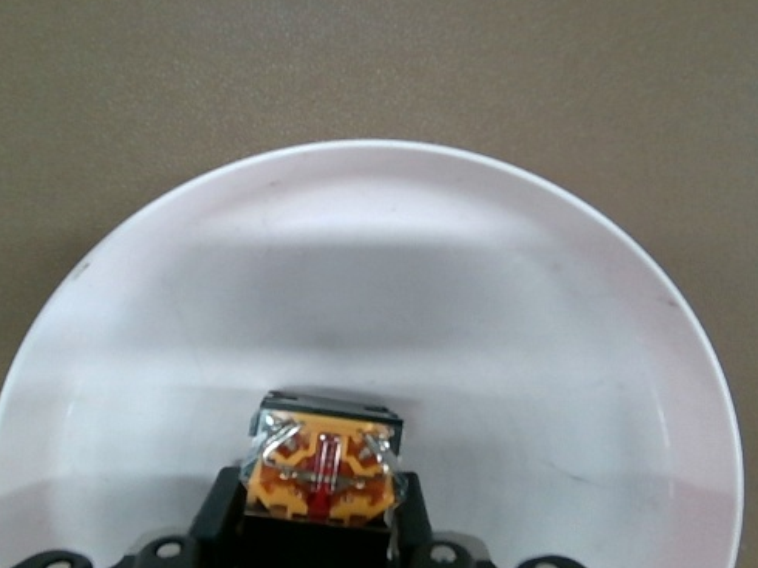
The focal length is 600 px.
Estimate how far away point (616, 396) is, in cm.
15.7
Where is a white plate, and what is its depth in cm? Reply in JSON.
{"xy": [423, 279], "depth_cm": 15.3}
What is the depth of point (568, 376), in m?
0.16
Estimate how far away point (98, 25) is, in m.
0.15
